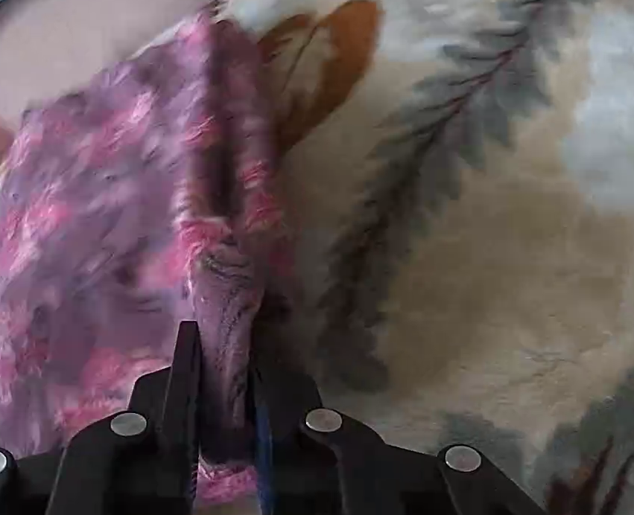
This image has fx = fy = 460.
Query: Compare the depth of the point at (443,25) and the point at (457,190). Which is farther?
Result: point at (443,25)
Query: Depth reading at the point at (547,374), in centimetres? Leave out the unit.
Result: 12.7
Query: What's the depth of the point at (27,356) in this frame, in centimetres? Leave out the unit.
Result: 17.9
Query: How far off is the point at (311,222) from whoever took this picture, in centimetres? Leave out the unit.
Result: 20.4
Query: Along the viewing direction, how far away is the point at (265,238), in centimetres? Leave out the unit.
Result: 14.8
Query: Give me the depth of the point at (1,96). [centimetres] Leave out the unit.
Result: 42.9
